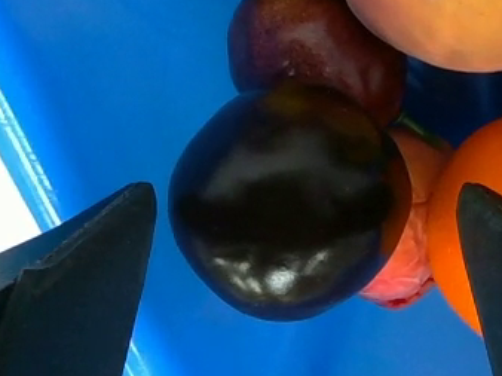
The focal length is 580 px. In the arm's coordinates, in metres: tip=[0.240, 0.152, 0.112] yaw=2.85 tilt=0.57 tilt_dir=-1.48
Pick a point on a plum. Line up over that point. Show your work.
Plum: at (293, 28)
Spot straight below the gripper: (303, 196)
Offset right in the image: about -0.013 m
Offset up in the image: about 0.035 m
Image right, in the arm's axes = (cos(yaw), sin(yaw)) = (cos(2.85), sin(2.85)) = (-0.958, 0.287)
Image up, in the arm's axes = (-sin(yaw), cos(yaw)) = (-0.287, -0.958)
Move = offset right * image right + offset up * image up = -0.013 * (-0.958, 0.287) + 0.035 * (-0.287, -0.958) = (0.002, -0.037) m
Goal = tip + move = (0.240, 0.152) + (0.002, -0.037) = (0.242, 0.115) m
Length of the move = sqrt(0.002^2 + (-0.037)^2) = 0.037 m
Lined up before moving (within 0.02 m)? 0.037 >= 0.02, so no
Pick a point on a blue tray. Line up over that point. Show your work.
Blue tray: at (82, 36)
Spot straight below the gripper: (303, 196)
Offset right in the image: about -0.066 m
Offset up in the image: about 0.036 m
Image right, in the arm's axes = (cos(yaw), sin(yaw)) = (cos(2.85), sin(2.85)) = (-0.958, 0.287)
Image up, in the arm's axes = (-sin(yaw), cos(yaw)) = (-0.287, -0.958)
Move = offset right * image right + offset up * image up = -0.066 * (-0.958, 0.287) + 0.036 * (-0.287, -0.958) = (0.053, -0.053) m
Goal = tip + move = (0.240, 0.152) + (0.053, -0.053) = (0.293, 0.099) m
Length of the move = sqrt(0.053^2 + (-0.053)^2) = 0.075 m
Lined up before moving (within 0.02 m)? 0.075 >= 0.02, so no
